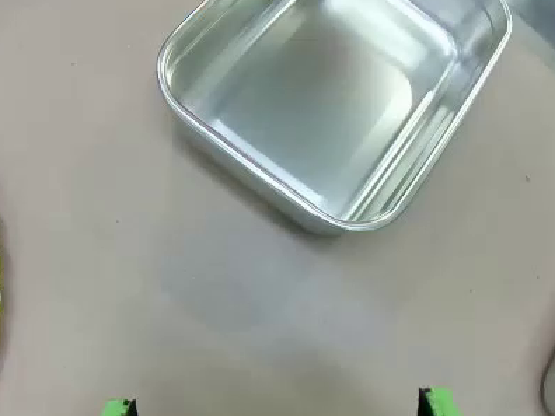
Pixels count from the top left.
1. Depth of the surface at x=423, y=140 from the viewer? Answer in a sentence.
The image puts the surface at x=423, y=140 at a depth of 272 mm.
2. Depth of the surface at x=461, y=51 from the viewer? Answer in a sentence.
The camera sees the surface at x=461, y=51 at a depth of 296 mm.
3. What depth does the camera see the surface at x=377, y=327 at? Answer in a sentence.
Looking through the camera, the surface at x=377, y=327 is about 261 mm away.
4. The surface at x=156, y=11 is less than 200 mm from camera, true?
no
5. Camera distance of the surface at x=440, y=377? Answer in a sentence.
The estimated depth of the surface at x=440, y=377 from the camera is 260 mm.
6. Can you tell if the surface at x=9, y=81 is more than 200 mm away from the camera?
yes
7. Depth estimate for the surface at x=227, y=322, please. Answer in a sentence.
Measured from the camera, the surface at x=227, y=322 is 247 mm away.
8. Could you work out the distance between the surface at x=227, y=322 and the surface at x=9, y=81? Answer in a sentence.
The estimated distance from the surface at x=9, y=81 to the surface at x=227, y=322 is 184 mm.
